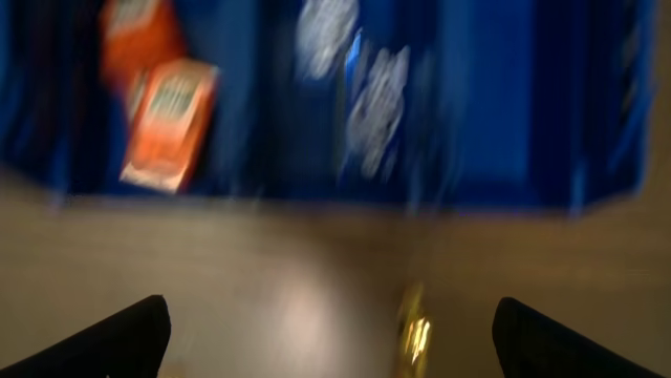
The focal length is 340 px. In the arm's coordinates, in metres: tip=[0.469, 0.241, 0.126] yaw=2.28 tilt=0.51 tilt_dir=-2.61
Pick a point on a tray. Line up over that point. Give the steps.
Tray: at (524, 105)
Spot straight below the gripper: (315, 237)
Error right in the image ≈ 0.145 m
Error up in the image ≈ 0.097 m
Image right, in the arm's axes = (cos(yaw), sin(yaw)) = (cos(2.28), sin(2.28)) = (-0.651, 0.759)
Image up, in the arm's axes = (-sin(yaw), cos(yaw)) = (-0.759, -0.651)
Move = error right × image right + error up × image up = 0.145 × (-0.651, 0.759) + 0.097 × (-0.759, -0.651) = (-0.168, 0.047) m
New position = tip + move = (0.469, 0.241) + (-0.168, 0.047) = (0.301, 0.288) m
Length of the move = √((-0.168)² + 0.047²) = 0.174 m
Lined up to begin with (within 0.02 m)? 0.174 ≥ 0.02, so no
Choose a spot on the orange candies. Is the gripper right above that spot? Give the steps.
Orange candies: at (157, 105)
Spot straight below the gripper: (315, 237)
Error right in the image ≈ -0.092 m
Error up in the image ≈ 0.077 m
Image right, in the arm's axes = (cos(yaw), sin(yaw)) = (cos(2.28), sin(2.28)) = (-0.651, 0.759)
Image up, in the arm's axes = (-sin(yaw), cos(yaw)) = (-0.759, -0.651)
Move = error right × image right + error up × image up = -0.092 × (-0.651, 0.759) + 0.077 × (-0.759, -0.651) = (0.001, -0.120) m
New position = tip + move = (0.469, 0.241) + (0.001, -0.120) = (0.470, 0.121) m
Length of the move = √(0.001² + (-0.120)²) = 0.120 m
Lined up (within 0.02 m)? 0.120 ≥ 0.02, so no
